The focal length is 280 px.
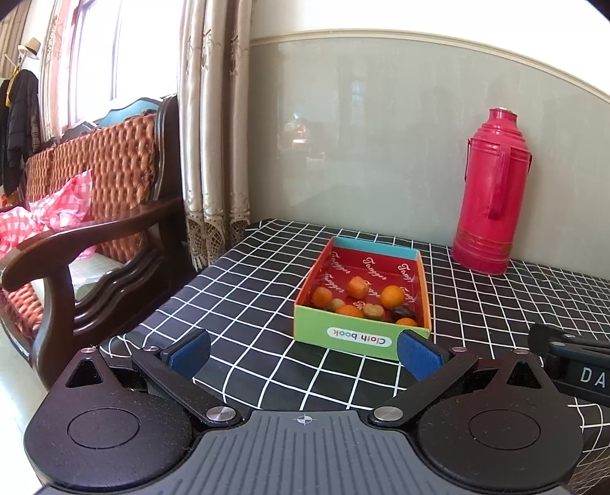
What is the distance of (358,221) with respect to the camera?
743 mm

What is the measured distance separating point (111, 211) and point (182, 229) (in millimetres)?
289

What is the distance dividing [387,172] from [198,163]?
1.573 ft

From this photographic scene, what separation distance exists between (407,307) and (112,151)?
1003 mm

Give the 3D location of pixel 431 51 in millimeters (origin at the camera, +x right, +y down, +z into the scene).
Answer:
(310, -515, 499)

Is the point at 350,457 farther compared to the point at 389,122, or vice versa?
the point at 389,122

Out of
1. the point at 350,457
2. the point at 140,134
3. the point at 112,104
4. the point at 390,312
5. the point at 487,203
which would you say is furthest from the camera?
the point at 112,104

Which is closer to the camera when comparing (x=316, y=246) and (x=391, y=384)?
(x=391, y=384)

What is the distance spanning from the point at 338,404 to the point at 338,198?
571 millimetres

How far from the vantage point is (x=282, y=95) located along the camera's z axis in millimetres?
678

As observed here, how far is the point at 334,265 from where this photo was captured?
53.7cm

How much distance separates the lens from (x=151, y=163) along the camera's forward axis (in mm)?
719

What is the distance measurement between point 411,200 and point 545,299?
40.9cm

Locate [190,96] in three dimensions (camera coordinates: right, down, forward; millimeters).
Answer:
(-287, -419, 592)

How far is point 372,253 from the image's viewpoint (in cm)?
51.6

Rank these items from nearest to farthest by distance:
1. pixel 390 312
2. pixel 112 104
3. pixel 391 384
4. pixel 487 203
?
pixel 391 384 < pixel 390 312 < pixel 487 203 < pixel 112 104

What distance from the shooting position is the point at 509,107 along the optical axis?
1.576 feet

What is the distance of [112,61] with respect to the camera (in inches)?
34.60

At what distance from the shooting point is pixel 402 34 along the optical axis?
502 mm

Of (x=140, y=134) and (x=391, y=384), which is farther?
(x=140, y=134)

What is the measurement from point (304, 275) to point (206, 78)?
20.89 inches

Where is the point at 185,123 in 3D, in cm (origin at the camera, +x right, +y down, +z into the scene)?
(-30.5, -36.0, 62.8)

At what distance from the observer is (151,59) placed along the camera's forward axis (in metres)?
0.821
